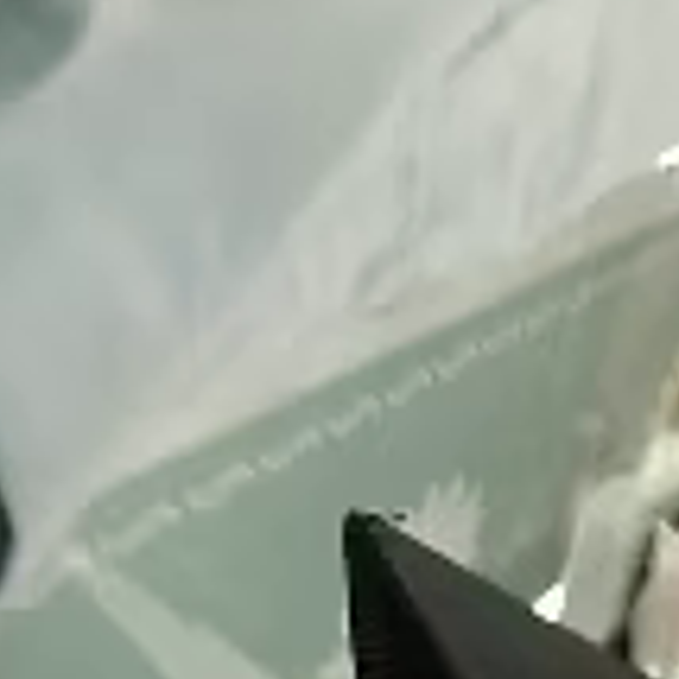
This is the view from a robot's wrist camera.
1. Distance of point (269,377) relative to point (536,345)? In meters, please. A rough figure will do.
I get 0.20 m.
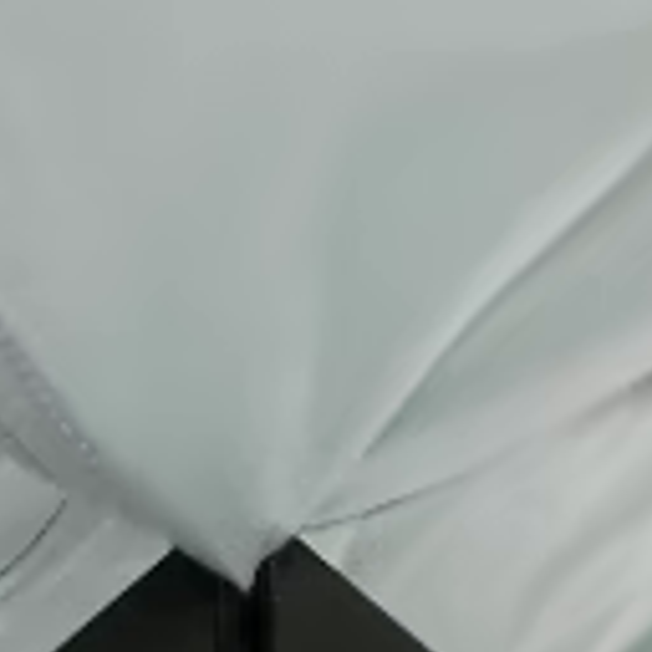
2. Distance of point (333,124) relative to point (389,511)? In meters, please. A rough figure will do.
I get 0.11 m.
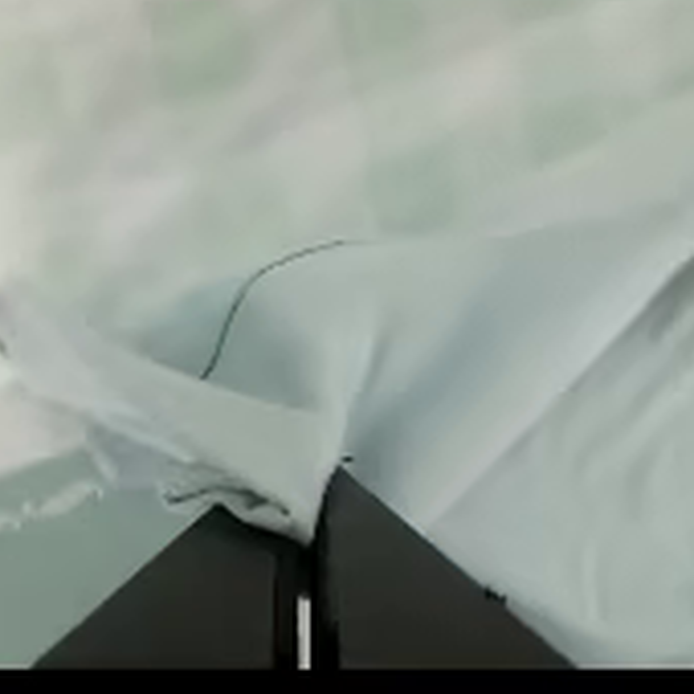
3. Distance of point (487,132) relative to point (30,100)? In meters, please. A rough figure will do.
I get 0.20 m.
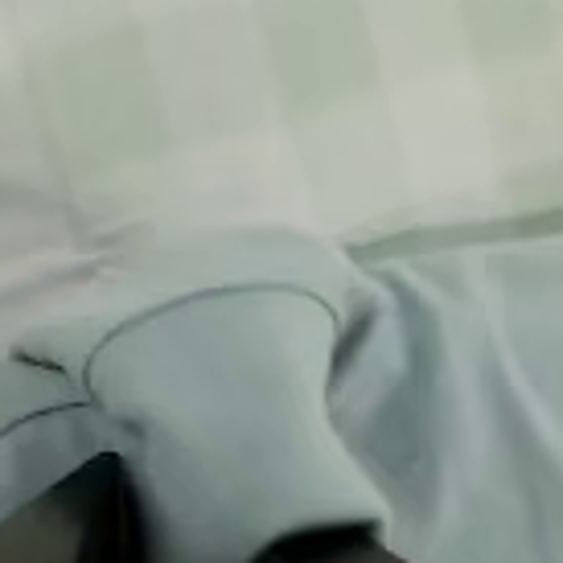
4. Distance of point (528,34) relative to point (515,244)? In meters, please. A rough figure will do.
I get 0.08 m.
